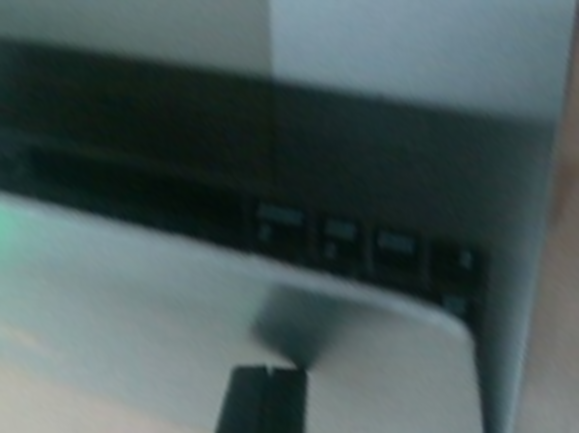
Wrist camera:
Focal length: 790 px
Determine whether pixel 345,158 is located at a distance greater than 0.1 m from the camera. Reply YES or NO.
YES
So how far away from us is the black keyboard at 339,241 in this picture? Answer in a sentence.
Seen from the camera, the black keyboard at 339,241 lies at a depth of 0.251 m.
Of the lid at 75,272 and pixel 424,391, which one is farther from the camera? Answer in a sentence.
In this photo, of pixel 424,391 and the lid at 75,272, the more distant one is the lid at 75,272.
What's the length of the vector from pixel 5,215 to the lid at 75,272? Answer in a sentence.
Measured in 3D, the distance from pixel 5,215 to the lid at 75,272 is 0.022 m.
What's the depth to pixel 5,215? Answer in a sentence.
The distance from the camera to pixel 5,215 comes out to 0.176 m.
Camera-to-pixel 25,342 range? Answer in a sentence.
Pixel 25,342 sits 0.271 m from the camera.
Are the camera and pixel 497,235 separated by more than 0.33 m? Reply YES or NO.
NO
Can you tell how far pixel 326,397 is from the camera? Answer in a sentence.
In camera coordinates, pixel 326,397 has a depth of 0.189 m.
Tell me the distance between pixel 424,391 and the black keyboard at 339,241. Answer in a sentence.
From pixel 424,391 to the black keyboard at 339,241 it is 0.093 m.
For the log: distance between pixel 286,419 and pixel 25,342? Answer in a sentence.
The distance separating pixel 286,419 and pixel 25,342 is roughly 0.156 m.
